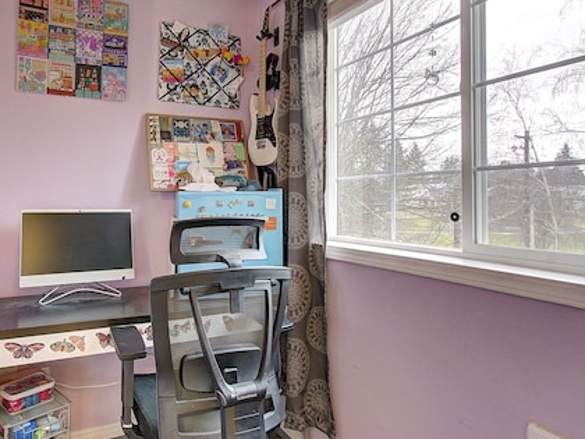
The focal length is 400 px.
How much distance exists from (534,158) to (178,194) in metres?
1.43

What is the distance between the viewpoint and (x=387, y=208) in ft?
5.88

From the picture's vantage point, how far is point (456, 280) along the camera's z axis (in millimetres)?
1376

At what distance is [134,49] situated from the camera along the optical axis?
6.98 feet

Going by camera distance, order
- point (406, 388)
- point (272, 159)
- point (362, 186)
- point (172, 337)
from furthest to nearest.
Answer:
point (272, 159)
point (362, 186)
point (406, 388)
point (172, 337)

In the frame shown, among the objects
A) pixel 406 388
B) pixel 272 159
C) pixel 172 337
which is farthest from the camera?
pixel 272 159

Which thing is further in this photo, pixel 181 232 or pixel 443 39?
pixel 443 39

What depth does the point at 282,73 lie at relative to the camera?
2.03m

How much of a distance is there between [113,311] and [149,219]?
69 centimetres

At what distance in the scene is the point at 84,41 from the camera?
1.98m

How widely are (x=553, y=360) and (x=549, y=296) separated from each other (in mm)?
169

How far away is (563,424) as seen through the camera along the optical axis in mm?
1146

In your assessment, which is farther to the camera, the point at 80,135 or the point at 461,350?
the point at 80,135

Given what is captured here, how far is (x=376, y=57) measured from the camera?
6.10 ft

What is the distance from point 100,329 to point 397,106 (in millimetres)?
1528

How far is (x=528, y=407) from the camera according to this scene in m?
1.22

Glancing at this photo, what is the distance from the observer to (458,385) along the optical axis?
4.56ft

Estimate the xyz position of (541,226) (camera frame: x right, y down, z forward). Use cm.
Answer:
(73, 2, 131)

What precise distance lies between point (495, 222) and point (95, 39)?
205 cm

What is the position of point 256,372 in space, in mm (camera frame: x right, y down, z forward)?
(-124, 503, 1322)

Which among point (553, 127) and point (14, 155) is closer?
point (553, 127)

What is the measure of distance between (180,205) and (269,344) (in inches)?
36.3

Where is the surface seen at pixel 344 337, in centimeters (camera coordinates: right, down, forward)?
(22, 52, 183)
